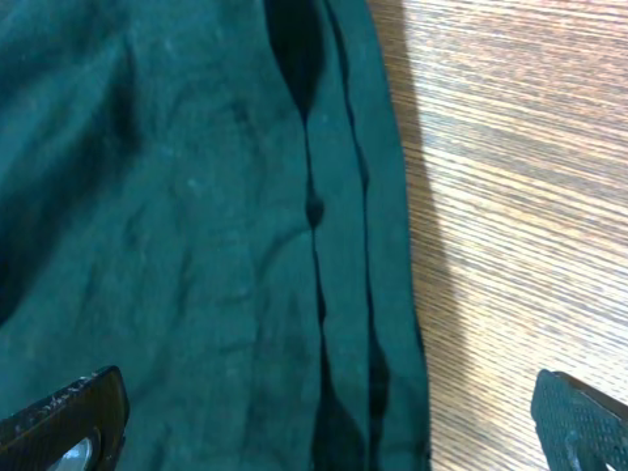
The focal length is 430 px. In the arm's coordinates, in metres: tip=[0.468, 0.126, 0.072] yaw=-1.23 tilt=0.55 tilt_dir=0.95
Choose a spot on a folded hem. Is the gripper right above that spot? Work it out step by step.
Folded hem: pixel (356, 262)
Going straight down, the gripper lands at: (399, 331)
Offset right in the image ~ -0.018 m
Offset up in the image ~ 0.024 m
Image right, in the arm's axes = (cos(yaw), sin(yaw)) = (cos(-1.23), sin(-1.23)) = (0.334, -0.942)
Image up, in the arm's axes = (-sin(yaw), cos(yaw)) = (0.942, 0.334)
Move = offset right * image right + offset up * image up = -0.018 * (0.334, -0.942) + 0.024 * (0.942, 0.334) = (0.017, 0.025) m
New position = tip + move = (0.468, 0.126) + (0.017, 0.025) = (0.485, 0.151) m
Distance to move = sqrt(0.017**2 + 0.025**2) = 0.030 m
Lined up (within 0.02 m)? 0.030 >= 0.02, so no
